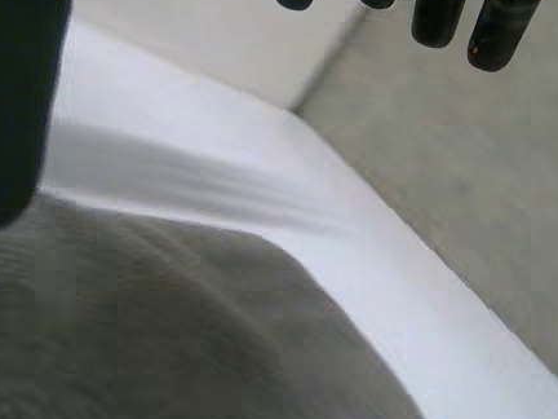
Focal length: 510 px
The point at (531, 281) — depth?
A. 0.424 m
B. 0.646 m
B
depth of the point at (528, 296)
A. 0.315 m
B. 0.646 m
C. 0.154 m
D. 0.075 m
B
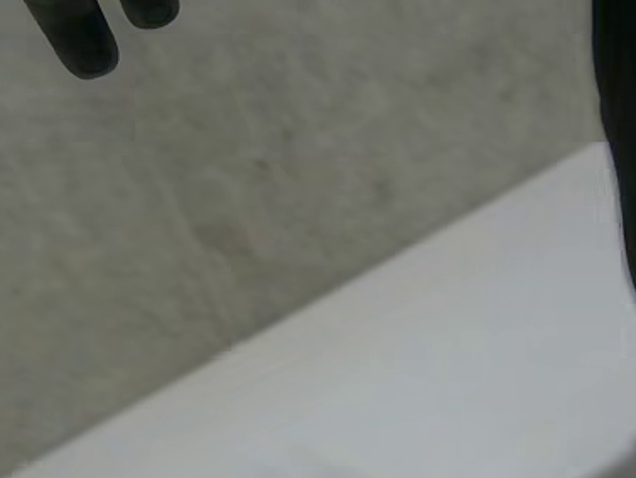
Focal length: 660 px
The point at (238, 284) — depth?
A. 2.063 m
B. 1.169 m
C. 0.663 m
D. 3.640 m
C
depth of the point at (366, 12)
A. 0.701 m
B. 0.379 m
A
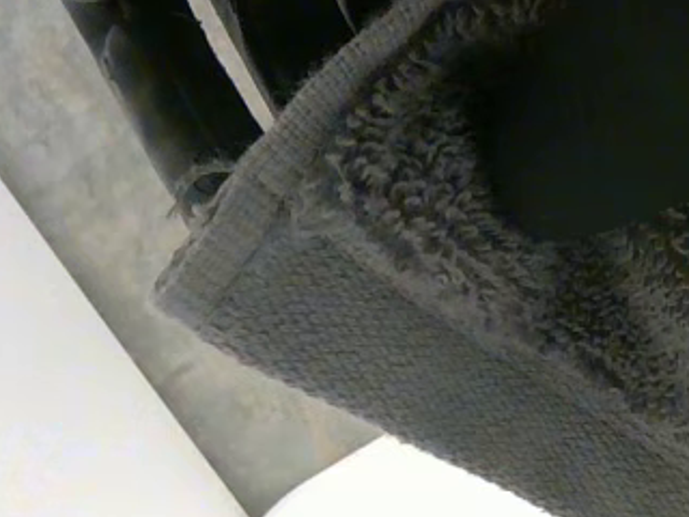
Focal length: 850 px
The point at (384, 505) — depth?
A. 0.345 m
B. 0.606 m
B
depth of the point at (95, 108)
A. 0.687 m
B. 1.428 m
A
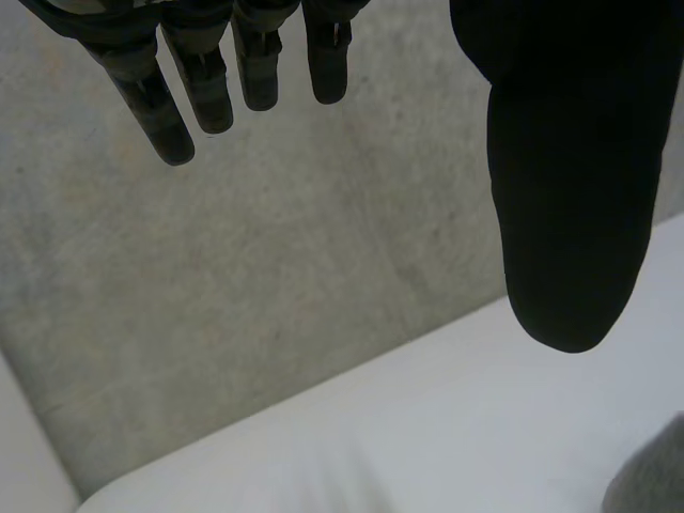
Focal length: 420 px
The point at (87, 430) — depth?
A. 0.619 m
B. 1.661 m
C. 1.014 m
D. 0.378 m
A
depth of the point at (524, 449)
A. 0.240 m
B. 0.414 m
B
